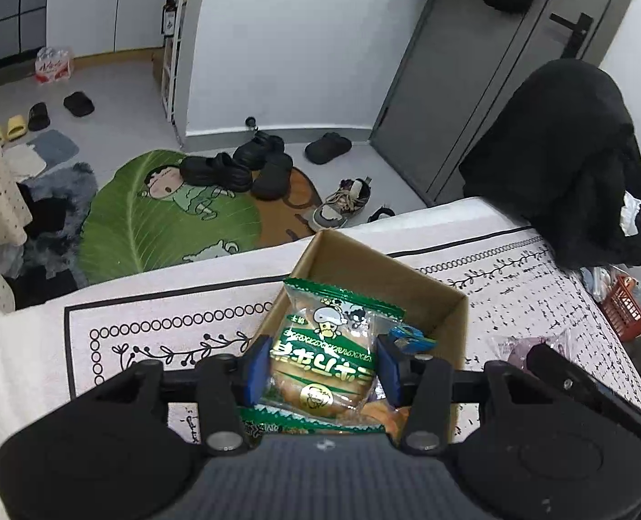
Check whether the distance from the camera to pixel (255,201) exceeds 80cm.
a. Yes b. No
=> a
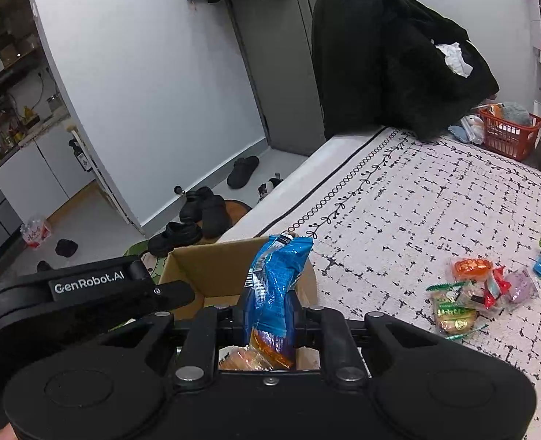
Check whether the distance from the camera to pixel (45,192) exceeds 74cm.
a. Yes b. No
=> a
